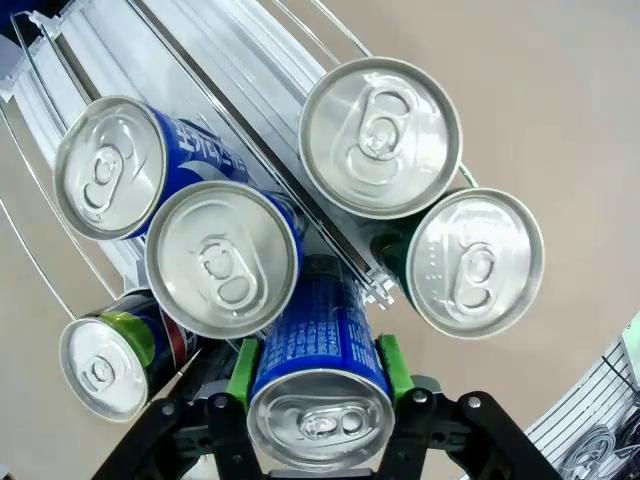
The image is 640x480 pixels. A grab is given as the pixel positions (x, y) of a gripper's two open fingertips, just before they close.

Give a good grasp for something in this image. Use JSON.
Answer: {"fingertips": [[347, 253], [468, 149]]}

